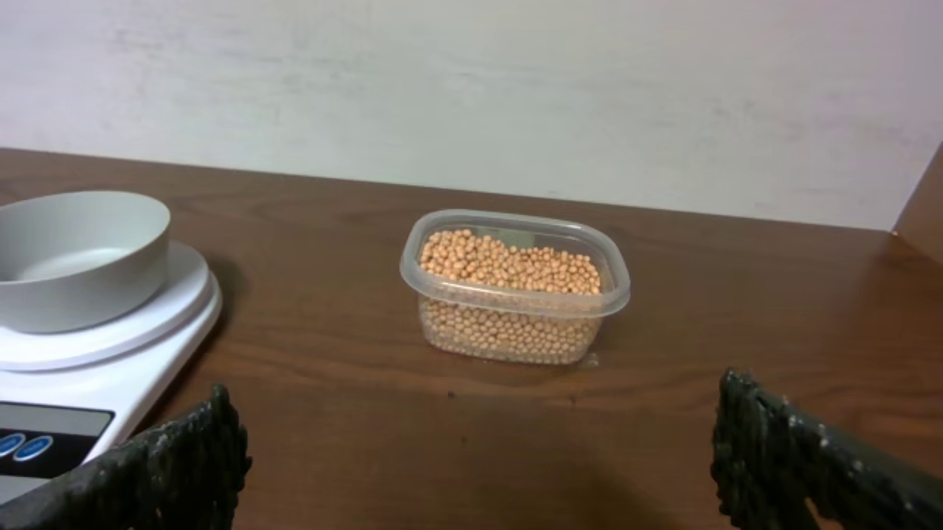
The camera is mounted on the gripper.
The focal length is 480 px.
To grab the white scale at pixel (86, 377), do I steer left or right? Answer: left
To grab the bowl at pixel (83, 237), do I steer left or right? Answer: left
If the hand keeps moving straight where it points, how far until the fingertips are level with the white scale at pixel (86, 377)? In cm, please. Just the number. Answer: 15.0
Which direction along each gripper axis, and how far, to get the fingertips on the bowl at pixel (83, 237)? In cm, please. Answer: left: 27.9, then down: 5.5, then forward: 24.5
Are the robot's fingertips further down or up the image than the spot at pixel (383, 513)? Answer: Up
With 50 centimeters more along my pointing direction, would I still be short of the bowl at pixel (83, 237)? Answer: No
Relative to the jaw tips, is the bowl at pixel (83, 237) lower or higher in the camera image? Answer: Higher
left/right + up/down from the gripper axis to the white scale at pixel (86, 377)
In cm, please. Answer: left: 22.3, then down: 10.5
